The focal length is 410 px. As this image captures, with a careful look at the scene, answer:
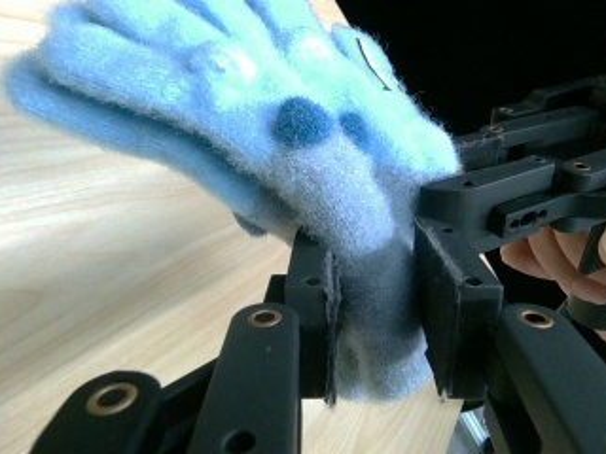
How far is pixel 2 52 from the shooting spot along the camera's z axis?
0.676ft

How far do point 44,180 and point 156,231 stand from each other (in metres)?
0.053

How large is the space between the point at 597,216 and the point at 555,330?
0.263 feet

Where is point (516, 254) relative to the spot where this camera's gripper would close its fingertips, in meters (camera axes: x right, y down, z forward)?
(0.076, 0.005, 0.063)

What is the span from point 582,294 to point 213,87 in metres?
0.169

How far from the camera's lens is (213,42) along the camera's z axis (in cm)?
8.5

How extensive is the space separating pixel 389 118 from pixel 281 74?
27mm

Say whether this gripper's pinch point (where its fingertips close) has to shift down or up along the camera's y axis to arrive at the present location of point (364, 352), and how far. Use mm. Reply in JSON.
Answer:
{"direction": "down", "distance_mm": 20}

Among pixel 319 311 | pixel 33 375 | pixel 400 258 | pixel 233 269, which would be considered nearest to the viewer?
pixel 319 311

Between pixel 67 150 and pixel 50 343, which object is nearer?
pixel 50 343

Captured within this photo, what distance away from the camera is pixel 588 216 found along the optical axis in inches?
4.41

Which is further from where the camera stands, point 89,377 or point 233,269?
point 233,269

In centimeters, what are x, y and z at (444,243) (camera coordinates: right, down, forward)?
(2.9, 0.3, 8.1)

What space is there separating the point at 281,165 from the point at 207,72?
0.023 meters

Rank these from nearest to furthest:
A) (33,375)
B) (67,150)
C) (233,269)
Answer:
(33,375) → (67,150) → (233,269)

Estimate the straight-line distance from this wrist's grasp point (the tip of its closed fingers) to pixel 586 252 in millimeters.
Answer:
80

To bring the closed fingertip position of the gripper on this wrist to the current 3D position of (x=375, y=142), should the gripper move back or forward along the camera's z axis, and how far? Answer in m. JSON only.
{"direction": "back", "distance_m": 0.017}

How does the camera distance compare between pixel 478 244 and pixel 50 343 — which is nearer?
pixel 478 244

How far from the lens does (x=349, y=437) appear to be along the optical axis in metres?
0.250

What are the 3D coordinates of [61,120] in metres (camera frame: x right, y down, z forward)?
(-0.056, -0.025, 0.101)

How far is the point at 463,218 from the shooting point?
97 mm

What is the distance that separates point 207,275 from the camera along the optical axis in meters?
0.231

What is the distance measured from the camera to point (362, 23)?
1.841 ft

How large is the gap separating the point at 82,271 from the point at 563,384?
0.630 ft

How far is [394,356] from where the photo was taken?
8.8cm

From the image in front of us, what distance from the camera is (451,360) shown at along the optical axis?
0.225 feet

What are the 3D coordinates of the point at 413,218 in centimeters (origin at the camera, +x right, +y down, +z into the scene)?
(2.7, -0.2, 9.9)
